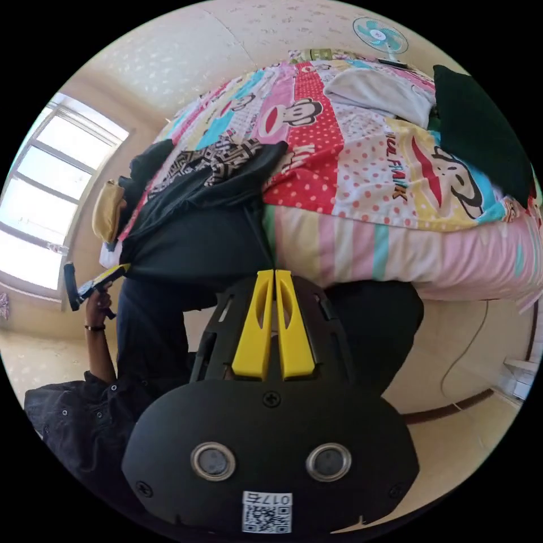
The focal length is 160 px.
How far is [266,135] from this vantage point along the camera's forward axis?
0.942 ft

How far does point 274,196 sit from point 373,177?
14.4 centimetres

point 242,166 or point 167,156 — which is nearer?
point 242,166

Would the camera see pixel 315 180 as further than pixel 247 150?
No

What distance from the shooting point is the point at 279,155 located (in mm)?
222

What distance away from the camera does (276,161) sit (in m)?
0.22

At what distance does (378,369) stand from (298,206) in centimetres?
24.5

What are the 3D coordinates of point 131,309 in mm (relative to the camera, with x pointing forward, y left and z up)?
(375, 440, -101)

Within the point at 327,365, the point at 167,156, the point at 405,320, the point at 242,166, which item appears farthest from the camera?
the point at 167,156

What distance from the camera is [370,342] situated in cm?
17.6

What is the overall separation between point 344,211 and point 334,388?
0.602 ft

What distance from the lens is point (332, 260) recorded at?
7.69 inches

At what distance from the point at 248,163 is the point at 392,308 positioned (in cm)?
31.7

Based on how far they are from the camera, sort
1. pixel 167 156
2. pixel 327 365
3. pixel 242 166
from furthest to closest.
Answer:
pixel 167 156, pixel 242 166, pixel 327 365

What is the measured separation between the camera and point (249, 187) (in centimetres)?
21.9

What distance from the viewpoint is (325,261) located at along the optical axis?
0.20m

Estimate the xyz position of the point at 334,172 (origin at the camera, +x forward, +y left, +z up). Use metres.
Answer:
(0.185, -0.087, 0.147)

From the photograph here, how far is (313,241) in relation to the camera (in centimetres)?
19.8

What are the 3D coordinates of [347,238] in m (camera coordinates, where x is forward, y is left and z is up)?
(0.178, -0.091, 0.047)

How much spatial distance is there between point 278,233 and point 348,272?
0.357 feet

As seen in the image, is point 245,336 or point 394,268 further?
point 394,268

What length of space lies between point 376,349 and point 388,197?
198mm

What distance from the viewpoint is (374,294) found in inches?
7.39
